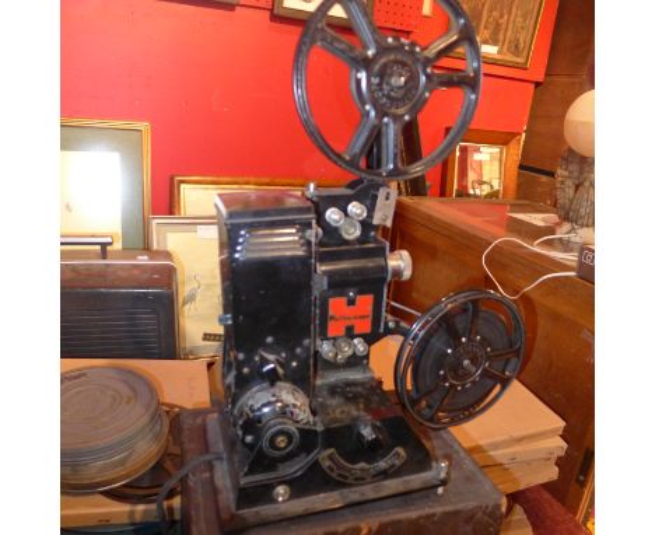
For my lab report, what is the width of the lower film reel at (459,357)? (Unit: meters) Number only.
0.18
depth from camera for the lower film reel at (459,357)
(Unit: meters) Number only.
0.89
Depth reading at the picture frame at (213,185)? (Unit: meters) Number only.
1.43
